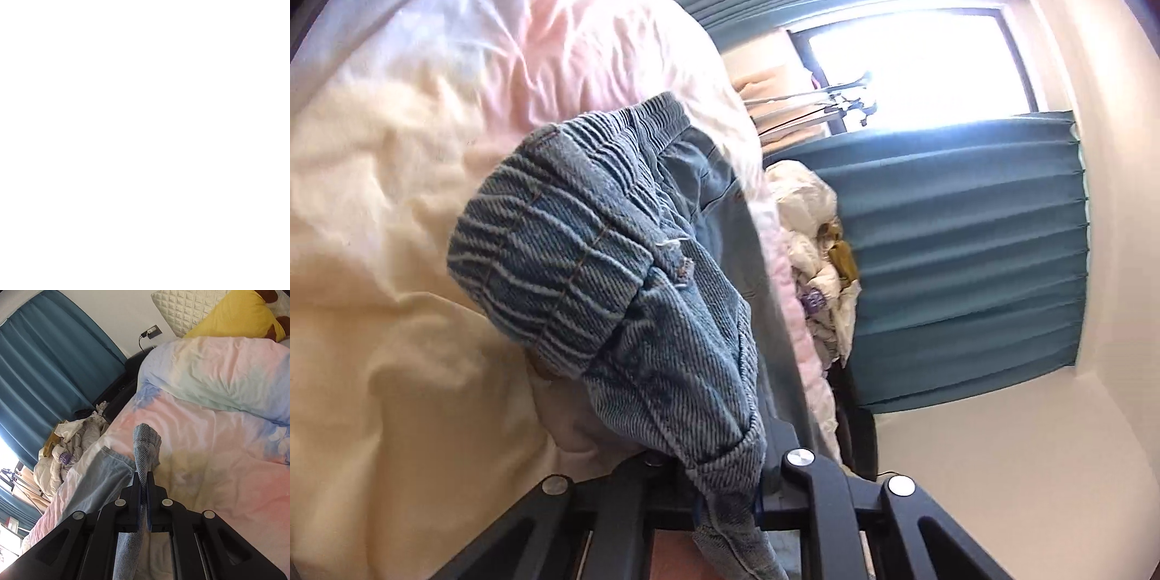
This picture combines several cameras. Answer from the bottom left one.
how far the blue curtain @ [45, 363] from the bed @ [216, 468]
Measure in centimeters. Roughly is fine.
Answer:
162 centimeters
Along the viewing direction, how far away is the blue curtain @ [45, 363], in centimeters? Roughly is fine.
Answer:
99 centimeters
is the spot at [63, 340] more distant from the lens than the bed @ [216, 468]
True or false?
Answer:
true
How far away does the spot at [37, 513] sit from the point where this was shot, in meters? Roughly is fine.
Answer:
1.25 meters
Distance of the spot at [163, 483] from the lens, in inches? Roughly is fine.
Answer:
11 inches
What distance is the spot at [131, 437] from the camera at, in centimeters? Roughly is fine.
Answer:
46 centimeters
